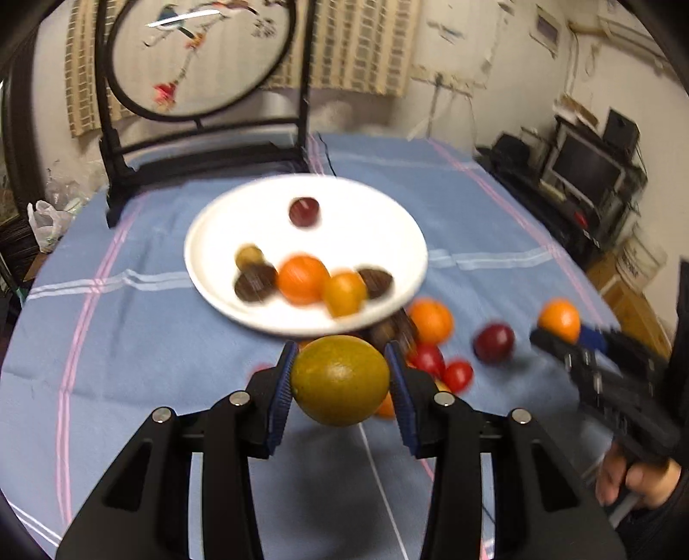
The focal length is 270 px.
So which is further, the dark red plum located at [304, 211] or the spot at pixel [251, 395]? When the dark red plum located at [304, 211] and the spot at pixel [251, 395] are compared by camera distance, the farther is the dark red plum located at [304, 211].
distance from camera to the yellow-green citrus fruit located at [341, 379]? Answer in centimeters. The depth of the yellow-green citrus fruit located at [341, 379] is 8.9cm.
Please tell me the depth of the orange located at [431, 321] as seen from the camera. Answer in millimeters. Along the camera's viewing axis, the orange located at [431, 321] is 213mm out.
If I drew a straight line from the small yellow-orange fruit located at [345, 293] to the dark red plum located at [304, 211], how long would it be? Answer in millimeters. A straight line from the small yellow-orange fruit located at [345, 293] to the dark red plum located at [304, 211] would be 139mm long.
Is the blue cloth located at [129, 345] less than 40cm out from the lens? Yes.
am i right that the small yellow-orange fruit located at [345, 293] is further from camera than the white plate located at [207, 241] No.
